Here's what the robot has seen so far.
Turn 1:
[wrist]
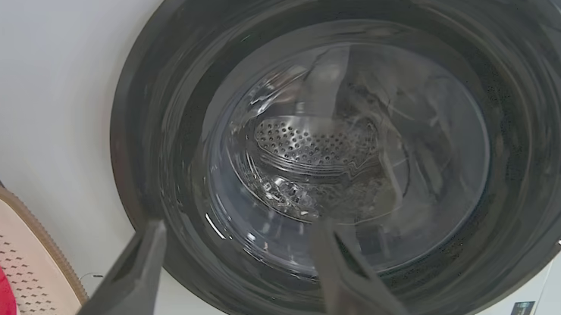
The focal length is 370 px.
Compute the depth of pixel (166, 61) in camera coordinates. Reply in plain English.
Looking through the camera, pixel (166, 61) is about 13.7 in away.
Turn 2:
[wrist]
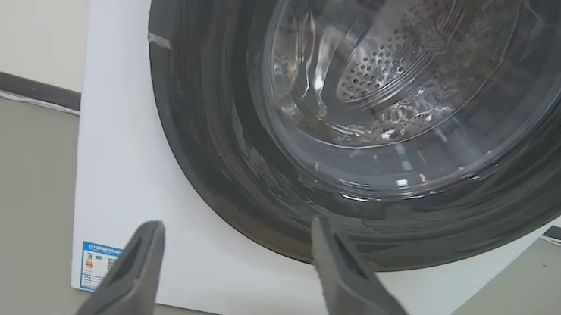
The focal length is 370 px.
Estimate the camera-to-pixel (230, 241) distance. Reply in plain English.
Pixel (230, 241) lies at roughly 19.6 in from the camera.
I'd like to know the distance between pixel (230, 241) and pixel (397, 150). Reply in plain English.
A string stretched from pixel (230, 241) to pixel (397, 150) would measure 9.5 in.
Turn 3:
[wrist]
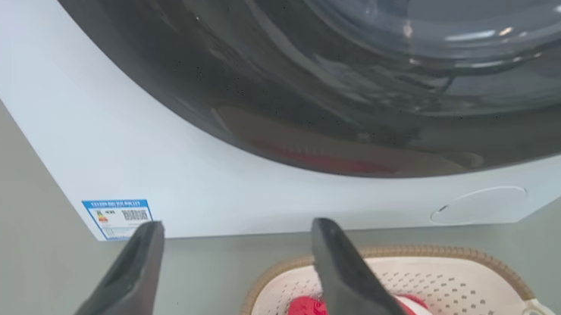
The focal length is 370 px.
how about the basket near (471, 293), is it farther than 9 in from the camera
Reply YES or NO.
YES
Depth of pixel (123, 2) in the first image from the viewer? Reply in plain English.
Pixel (123, 2) in the first image sits 13.6 in from the camera.
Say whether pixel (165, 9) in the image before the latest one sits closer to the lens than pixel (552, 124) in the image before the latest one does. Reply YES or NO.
YES
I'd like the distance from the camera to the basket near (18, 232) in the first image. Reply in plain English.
The distance from the camera to the basket near (18, 232) in the first image is 15.6 in.
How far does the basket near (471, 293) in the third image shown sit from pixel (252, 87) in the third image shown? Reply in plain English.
A string stretched from pixel (252, 87) in the third image shown to the basket near (471, 293) in the third image shown would measure 13.5 in.
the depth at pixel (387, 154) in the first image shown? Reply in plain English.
Pixel (387, 154) in the first image shown has a depth from the camera of 17.6 in.
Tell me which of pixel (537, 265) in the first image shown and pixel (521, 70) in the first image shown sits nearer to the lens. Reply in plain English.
From the camera's viewpoint, the closer of pixel (537, 265) in the first image shown and pixel (521, 70) in the first image shown is pixel (521, 70) in the first image shown.
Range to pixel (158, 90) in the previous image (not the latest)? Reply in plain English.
From where the picture was taken, pixel (158, 90) in the previous image (not the latest) is about 13.4 in away.
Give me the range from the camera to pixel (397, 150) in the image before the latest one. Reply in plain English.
The estimated depth of pixel (397, 150) in the image before the latest one from the camera is 18.3 in.
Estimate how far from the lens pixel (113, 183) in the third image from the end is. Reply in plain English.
Pixel (113, 183) in the third image from the end lies at roughly 18.1 in from the camera.
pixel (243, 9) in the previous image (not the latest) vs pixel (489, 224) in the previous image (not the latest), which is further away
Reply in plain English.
Checking pixel (243, 9) in the previous image (not the latest) against pixel (489, 224) in the previous image (not the latest), the farther from the camera turns out to be pixel (489, 224) in the previous image (not the latest).
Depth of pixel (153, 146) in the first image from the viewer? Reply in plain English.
Relative to the camera, pixel (153, 146) in the first image sits at a depth of 15.7 in.
